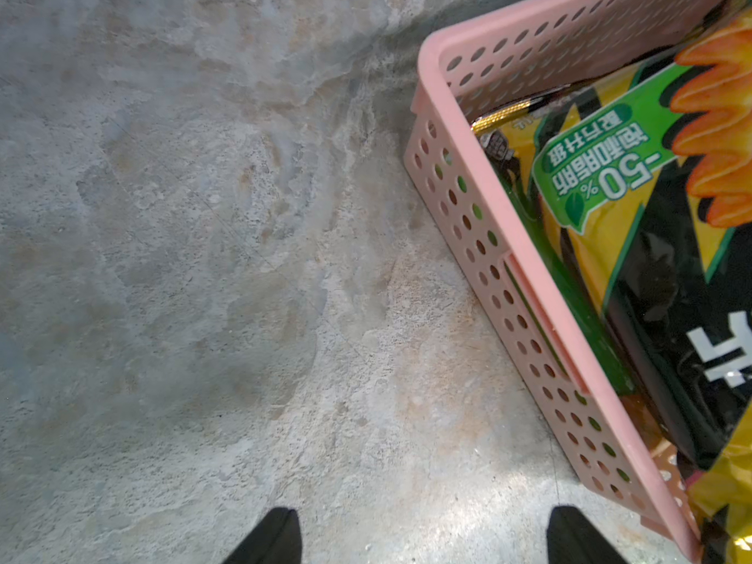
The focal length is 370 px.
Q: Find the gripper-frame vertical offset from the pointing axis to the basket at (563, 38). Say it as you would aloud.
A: Up one hundred twenty-seven millimetres
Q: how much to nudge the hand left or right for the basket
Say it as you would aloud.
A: Right eighty-two millimetres
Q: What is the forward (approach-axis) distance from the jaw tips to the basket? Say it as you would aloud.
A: One hundred ninety-seven millimetres
